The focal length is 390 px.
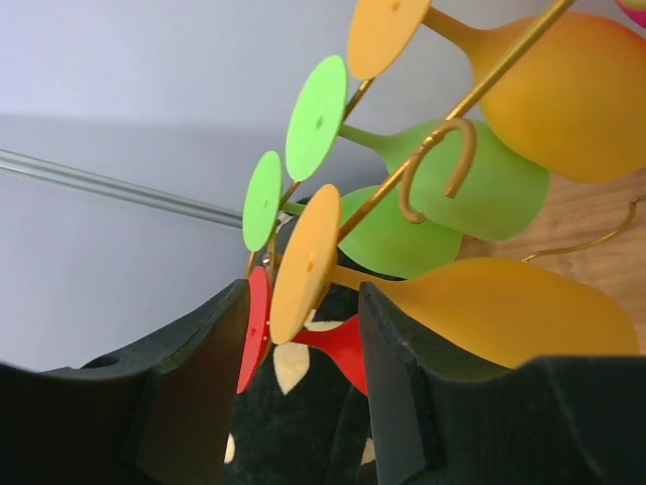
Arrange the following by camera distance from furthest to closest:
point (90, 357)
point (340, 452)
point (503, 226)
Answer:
point (90, 357), point (340, 452), point (503, 226)

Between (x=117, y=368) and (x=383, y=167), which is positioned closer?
(x=117, y=368)

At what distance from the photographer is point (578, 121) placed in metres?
0.197

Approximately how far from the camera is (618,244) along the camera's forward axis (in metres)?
0.377

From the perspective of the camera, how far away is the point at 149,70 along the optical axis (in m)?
0.437

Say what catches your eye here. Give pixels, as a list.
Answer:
- red glass (348, 349)

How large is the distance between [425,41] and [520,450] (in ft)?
1.231

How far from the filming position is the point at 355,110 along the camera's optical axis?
18.02 inches

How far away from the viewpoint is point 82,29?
1.283ft

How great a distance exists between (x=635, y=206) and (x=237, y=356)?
1.218 feet

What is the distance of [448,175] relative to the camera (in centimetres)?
24.8

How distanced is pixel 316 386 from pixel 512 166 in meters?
0.356

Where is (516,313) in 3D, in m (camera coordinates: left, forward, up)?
(-0.091, 0.181, -0.034)

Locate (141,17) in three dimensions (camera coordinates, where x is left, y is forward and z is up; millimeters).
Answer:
(168, 366, 209)

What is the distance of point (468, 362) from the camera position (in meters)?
0.075

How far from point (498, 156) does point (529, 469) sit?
0.800ft

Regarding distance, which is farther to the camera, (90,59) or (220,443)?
(90,59)

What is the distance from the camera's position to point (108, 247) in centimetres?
77.1
